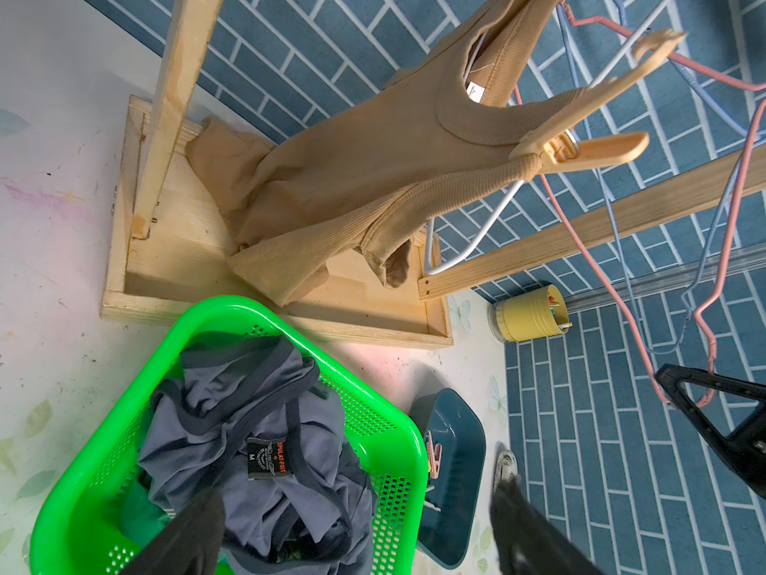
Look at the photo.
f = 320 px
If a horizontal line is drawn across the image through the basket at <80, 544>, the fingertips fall above it.
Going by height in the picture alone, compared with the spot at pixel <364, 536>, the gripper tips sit higher.
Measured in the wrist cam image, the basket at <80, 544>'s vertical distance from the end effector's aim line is 7.1 inches down.
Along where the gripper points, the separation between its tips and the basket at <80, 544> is 3.4 inches.
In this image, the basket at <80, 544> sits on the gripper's left.
